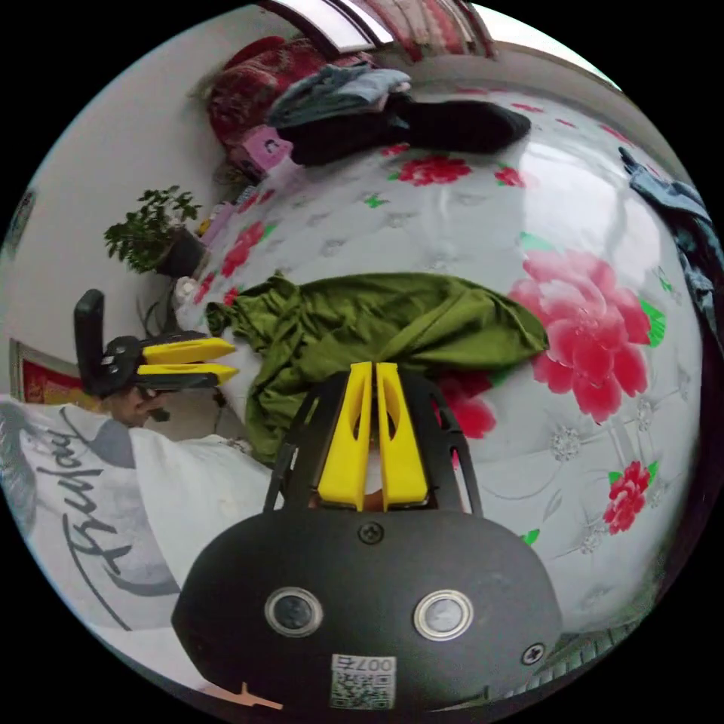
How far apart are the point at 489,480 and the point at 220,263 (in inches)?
43.24

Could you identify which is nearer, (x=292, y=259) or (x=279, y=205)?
(x=292, y=259)

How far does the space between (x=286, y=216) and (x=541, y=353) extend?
0.774 metres

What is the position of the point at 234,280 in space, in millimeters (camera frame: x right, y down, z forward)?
(-419, -298, 607)

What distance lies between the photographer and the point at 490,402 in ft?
0.767

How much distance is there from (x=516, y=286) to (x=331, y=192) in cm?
58.3

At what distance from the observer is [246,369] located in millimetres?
438

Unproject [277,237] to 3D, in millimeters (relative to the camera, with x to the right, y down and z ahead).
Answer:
(-255, -410, 555)

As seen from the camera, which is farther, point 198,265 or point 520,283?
point 198,265

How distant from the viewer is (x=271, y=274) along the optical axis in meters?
0.505

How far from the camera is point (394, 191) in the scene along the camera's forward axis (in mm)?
401

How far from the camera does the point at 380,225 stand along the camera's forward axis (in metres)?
0.383

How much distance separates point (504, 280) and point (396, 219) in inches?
10.05

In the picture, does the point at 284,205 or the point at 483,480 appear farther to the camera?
the point at 284,205

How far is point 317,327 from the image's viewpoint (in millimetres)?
361

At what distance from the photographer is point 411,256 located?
0.333m

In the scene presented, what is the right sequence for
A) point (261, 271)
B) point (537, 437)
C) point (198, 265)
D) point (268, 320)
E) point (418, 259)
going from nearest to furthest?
point (537, 437)
point (418, 259)
point (268, 320)
point (261, 271)
point (198, 265)

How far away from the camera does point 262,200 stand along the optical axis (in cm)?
75.3

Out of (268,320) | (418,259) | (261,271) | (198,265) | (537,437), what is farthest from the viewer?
(198,265)

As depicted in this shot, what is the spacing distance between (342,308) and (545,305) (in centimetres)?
31.4

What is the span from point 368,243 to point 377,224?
5.9cm

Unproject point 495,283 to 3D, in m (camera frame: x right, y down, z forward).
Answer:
(0.200, -0.127, 0.260)

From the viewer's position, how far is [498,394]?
231mm
